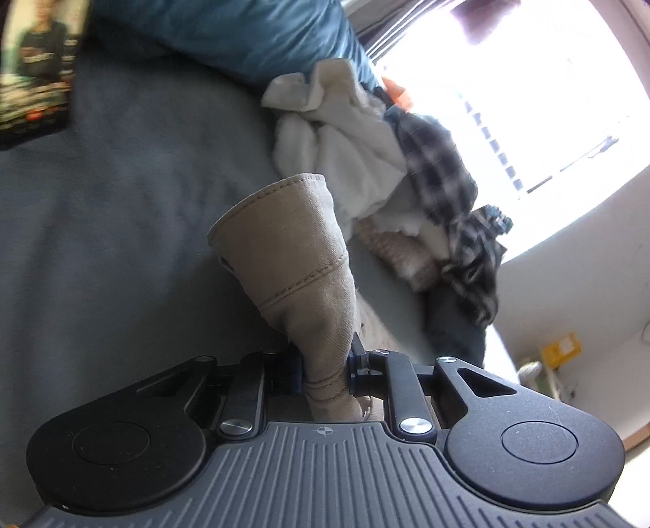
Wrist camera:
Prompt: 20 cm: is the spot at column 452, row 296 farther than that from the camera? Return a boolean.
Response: True

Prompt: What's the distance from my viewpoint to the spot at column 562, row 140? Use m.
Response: 1.776 m.

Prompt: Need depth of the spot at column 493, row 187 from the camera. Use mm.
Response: 2134 mm.

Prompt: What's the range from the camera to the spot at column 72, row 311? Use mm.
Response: 127 mm.

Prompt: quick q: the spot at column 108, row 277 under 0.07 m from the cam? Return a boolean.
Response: False

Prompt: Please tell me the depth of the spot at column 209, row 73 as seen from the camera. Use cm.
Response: 35.1 cm.

